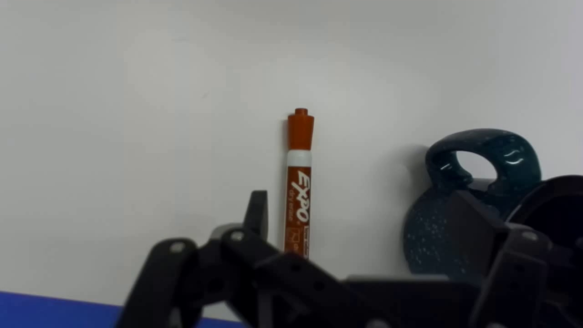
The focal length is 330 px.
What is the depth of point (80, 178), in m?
0.210
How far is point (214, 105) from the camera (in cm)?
22.8
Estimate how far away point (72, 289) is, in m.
0.209
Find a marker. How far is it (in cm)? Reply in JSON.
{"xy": [300, 121], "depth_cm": 23.2}
